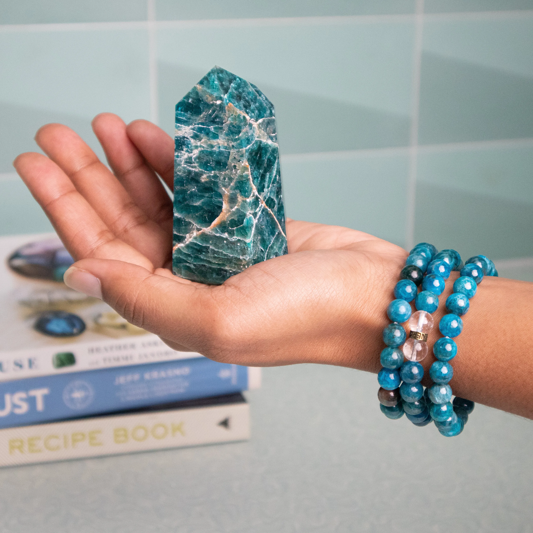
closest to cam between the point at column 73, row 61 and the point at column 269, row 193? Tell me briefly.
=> Going with the point at column 269, row 193.
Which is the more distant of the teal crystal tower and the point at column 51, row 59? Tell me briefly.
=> the point at column 51, row 59
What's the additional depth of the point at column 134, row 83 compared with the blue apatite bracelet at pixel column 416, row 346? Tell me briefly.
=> It's 8.1 inches deeper.
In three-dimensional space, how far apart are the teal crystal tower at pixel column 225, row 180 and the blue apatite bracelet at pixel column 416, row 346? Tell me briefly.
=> The distance is about 4.4 inches.
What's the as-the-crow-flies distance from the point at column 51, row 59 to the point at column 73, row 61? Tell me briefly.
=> That's roughly 0.5 inches.
